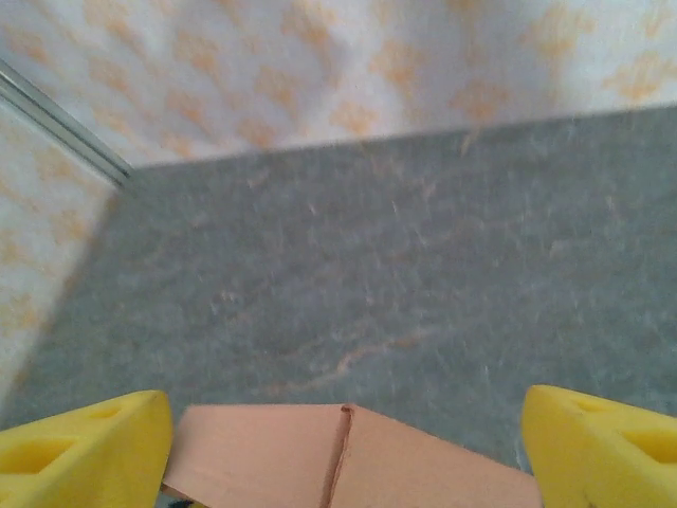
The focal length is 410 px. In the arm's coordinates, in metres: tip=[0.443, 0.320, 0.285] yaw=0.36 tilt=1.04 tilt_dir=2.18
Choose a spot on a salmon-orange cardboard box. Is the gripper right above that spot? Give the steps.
Salmon-orange cardboard box: pixel (334, 455)
Where the gripper would land: (399, 431)
Error right in the picture ≈ -0.016 m
Error up in the picture ≈ -0.007 m
Picture right, in the arm's axes = (cos(yaw), sin(yaw)) = (cos(0.36), sin(0.36)) = (0.936, 0.352)
Picture up, in the arm's axes = (-sin(yaw), cos(yaw)) = (-0.352, 0.936)
Move = error right × picture right + error up × picture up = -0.016 × (0.936, 0.352) + (-0.007) × (-0.352, 0.936) = (-0.013, -0.012) m
Target = tip + move = (0.443, 0.320) + (-0.013, -0.012) = (0.430, 0.308) m
Length of the move = √((-0.013)² + (-0.012)²) = 0.018 m
Lined up (within 0.02 m)? 0.018 < 0.02, so yes
